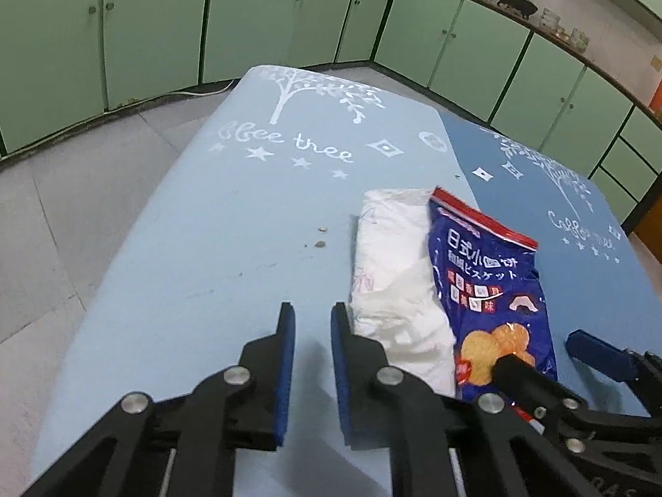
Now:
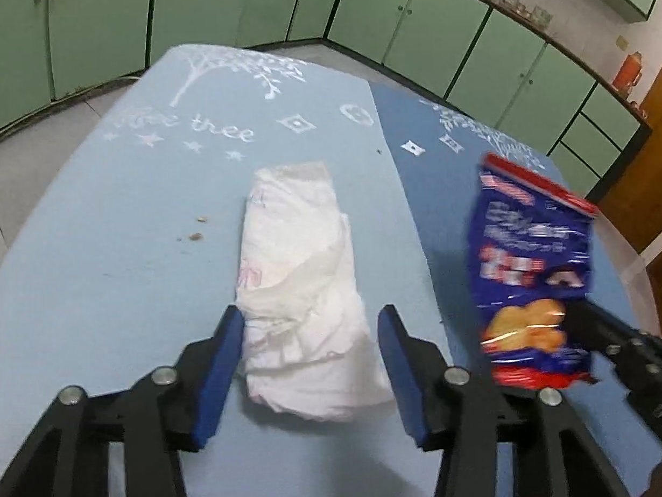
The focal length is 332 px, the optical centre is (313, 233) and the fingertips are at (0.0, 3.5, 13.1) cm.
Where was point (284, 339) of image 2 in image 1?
[395, 331]
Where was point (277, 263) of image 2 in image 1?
[387, 271]
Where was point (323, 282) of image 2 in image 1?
[426, 288]
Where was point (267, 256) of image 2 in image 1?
[379, 265]
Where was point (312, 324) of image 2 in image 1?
[419, 322]
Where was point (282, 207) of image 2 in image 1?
[390, 224]
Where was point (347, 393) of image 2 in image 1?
[451, 385]
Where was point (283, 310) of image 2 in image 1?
[393, 311]
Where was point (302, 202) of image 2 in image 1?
[407, 222]
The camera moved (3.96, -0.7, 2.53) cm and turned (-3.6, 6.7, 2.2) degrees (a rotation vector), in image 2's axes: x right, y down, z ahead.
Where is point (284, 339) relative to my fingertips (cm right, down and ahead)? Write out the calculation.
In image 1: (395, 331)
Lens distortion: too large to triangulate
Depth ≈ 11.6 cm
Right of the camera = (x − centre x) × depth ÷ focal length = (284 − 313) × 11.6 ÷ 332 = -1.0 cm
Down from the camera = (y − centre y) × depth ÷ focal length = (339 − 233) × 11.6 ÷ 332 = 3.7 cm
From the fingertips = (right, down, depth) − fingertips = (-1.0, 3.7, 11.6) − (0.0, 3.5, 13.1) = (-1.0, 0.2, -1.5) cm
Between the fingers? yes
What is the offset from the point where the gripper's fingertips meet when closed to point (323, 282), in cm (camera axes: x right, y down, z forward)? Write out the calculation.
In image 1: (426, 288)
Lens distortion: too large to triangulate
Depth ≈ 13.8 cm
Right of the camera = (x − centre x) × depth ÷ focal length = (323 − 313) × 13.8 ÷ 332 = 0.4 cm
Down from the camera = (y − centre y) × depth ÷ focal length = (282 − 233) × 13.8 ÷ 332 = 2.0 cm
From the fingertips = (right, down, depth) − fingertips = (0.4, 2.0, 13.8) − (0.0, 3.5, 13.1) = (0.4, -1.5, 0.7) cm
Between the fingers? maybe
